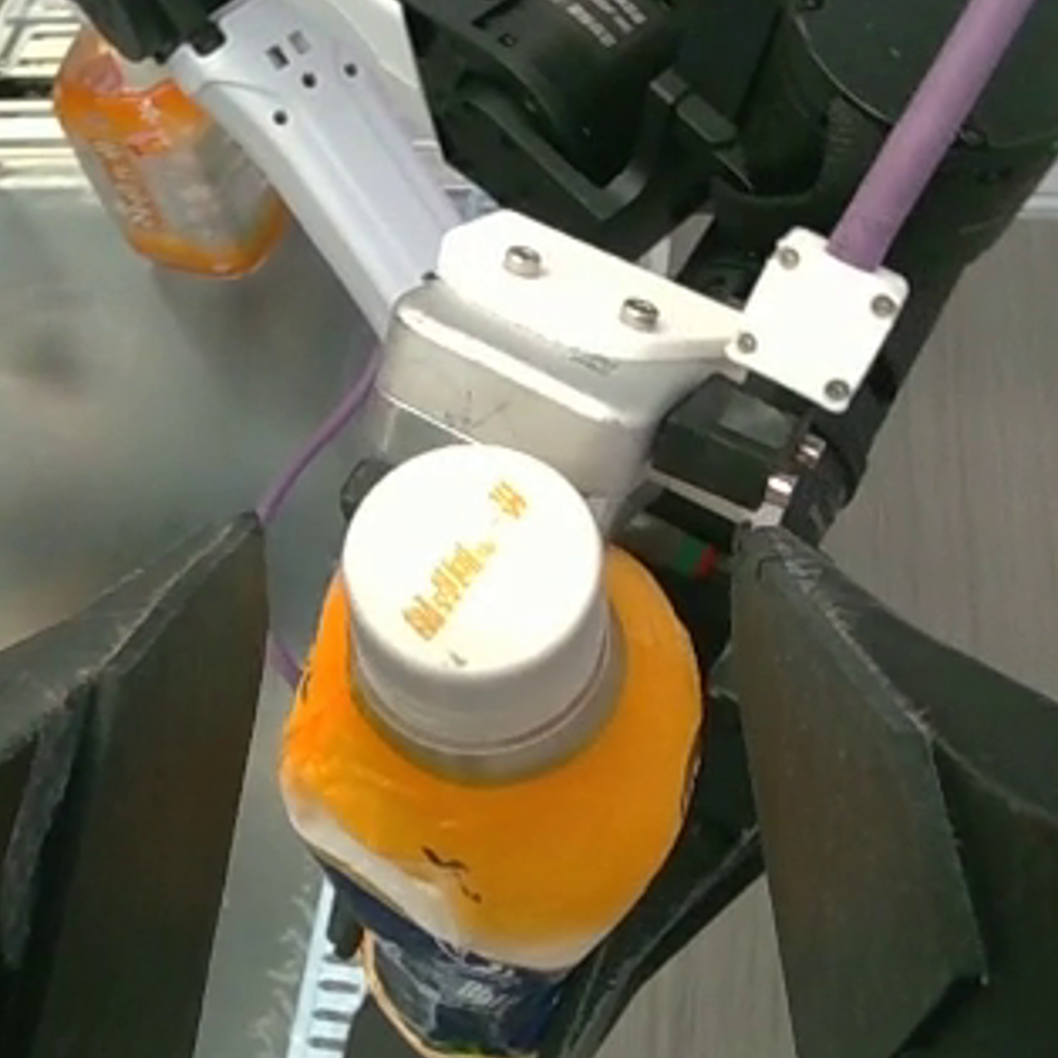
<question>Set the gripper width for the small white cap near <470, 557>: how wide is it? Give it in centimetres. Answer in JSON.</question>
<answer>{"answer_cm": 2.7}</answer>
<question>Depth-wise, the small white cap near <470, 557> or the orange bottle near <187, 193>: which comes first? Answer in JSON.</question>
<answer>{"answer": "small white cap"}</answer>
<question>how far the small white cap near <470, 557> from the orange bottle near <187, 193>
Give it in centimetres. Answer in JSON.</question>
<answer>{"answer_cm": 64.3}</answer>
